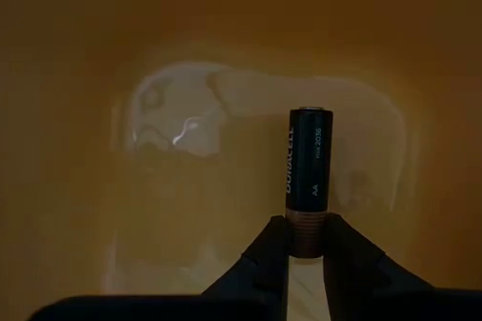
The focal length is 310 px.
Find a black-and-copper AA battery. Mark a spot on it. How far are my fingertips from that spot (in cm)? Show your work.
Where the fingertips would meet: pixel (299, 226), depth ≈ 10.9 cm
Black-and-copper AA battery: pixel (311, 119), depth ≈ 9.5 cm
Ahead = object depth - fingertip depth = 9.5 - 10.9 = -1.4 cm
Right of the fingertips ≈ 0.2 cm
Down from the fingertips ≈ -3.5 cm
Distance = √(ahead² + right² + down²) = √((-1.4)² + 0.2² + (-3.5)²) = 3.8 cm
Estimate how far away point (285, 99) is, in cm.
11.9
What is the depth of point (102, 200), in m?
0.12
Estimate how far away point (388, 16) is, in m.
0.12
